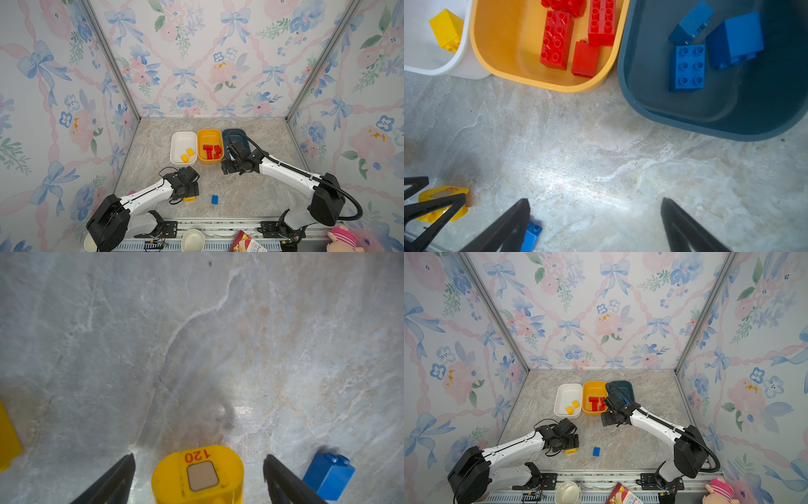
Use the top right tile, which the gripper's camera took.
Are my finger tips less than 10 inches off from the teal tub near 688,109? yes
